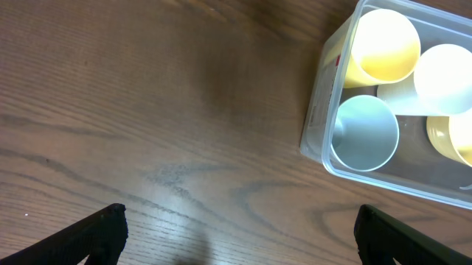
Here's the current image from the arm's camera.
Q1. is the yellow cup at (450, 129) on the gripper's right side
A1. Yes

Q2. Does reaching the container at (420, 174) mean moving the hand left or right?
A2. Looks like right.

Q3. my fingertips and the white cup at (366, 135), less than 11 cm apart?
A3. No

